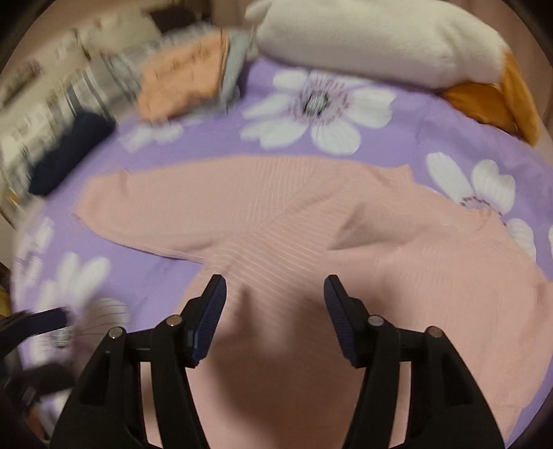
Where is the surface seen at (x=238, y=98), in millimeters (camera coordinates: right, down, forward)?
(-76, -252, 363)

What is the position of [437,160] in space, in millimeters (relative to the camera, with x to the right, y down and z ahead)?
(209, -85, 209)

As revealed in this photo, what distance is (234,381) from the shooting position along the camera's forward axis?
0.122m

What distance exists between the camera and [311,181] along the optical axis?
0.744 feet

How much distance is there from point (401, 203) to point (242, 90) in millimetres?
362

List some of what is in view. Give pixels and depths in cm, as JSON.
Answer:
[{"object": "chest", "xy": [397, 235], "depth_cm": 17.0}]

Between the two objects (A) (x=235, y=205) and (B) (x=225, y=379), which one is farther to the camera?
(A) (x=235, y=205)

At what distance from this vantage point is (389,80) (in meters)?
0.217

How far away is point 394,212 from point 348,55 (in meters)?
0.223

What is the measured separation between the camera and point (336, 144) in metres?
0.263

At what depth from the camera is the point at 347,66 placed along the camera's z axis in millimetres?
231

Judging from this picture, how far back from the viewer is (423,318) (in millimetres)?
129

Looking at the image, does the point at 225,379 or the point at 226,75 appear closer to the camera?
the point at 225,379

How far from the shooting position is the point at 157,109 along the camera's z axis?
35.3 centimetres

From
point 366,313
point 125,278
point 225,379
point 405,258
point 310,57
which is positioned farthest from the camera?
point 310,57

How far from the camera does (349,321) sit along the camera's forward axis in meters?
0.077

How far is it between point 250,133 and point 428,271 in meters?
0.304

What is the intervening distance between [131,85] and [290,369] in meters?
1.008
